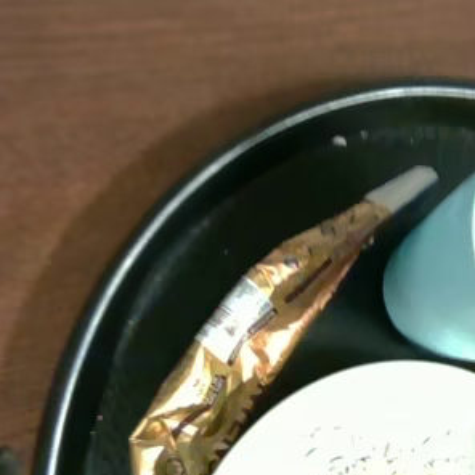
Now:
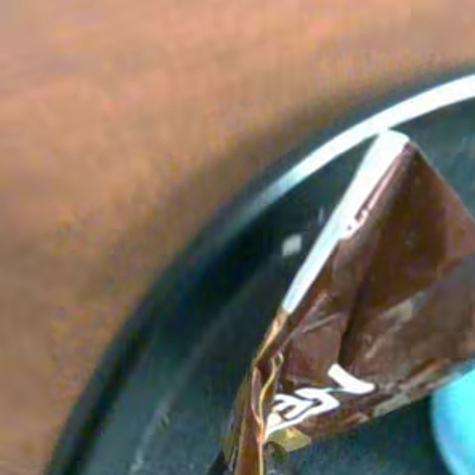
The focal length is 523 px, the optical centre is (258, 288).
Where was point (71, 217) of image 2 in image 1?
[151, 110]
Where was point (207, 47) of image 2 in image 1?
[266, 21]
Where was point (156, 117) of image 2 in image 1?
[221, 59]
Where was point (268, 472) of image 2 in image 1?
on the gripper
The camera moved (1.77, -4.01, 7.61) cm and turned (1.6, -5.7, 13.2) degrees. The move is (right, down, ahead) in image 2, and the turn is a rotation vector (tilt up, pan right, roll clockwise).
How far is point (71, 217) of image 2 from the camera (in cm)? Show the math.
Same point in image 1: (151, 110)
Lens distortion: small
Corrected for the turn = (151, 110) rotated by (-1.6, 5.7, -13.2) degrees = (170, 152)
Shift in x = 170 − 71 = 99 px
Pixels from centre = 170 − 258 = -88 px
Depth = (focal length × move right − pixels from centre × move ahead) ÷ shift = (523 × 1.77 − (-88) × 7.61) ÷ 99 = (925.71 − (-669.68)) ÷ 99 = 1595.39 ÷ 99 = 16.1 cm
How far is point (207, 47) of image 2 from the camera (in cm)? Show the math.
Same point in image 1: (266, 21)
Lens distortion: small
Corrected for the turn = (266, 21) rotated by (-1.6, 5.7, -13.2) degrees = (258, 38)
Shift in x = 258 − 207 = 51 px
Pixels from centre = 258 − 258 = 0 px
Depth = (focal length × move right − pixels from centre × move ahead) ÷ shift = (523 × 1.77 − 0 × 7.61) ÷ 51 = (925.71 − 0) ÷ 51 = 925.71 ÷ 51 = 18.2 cm
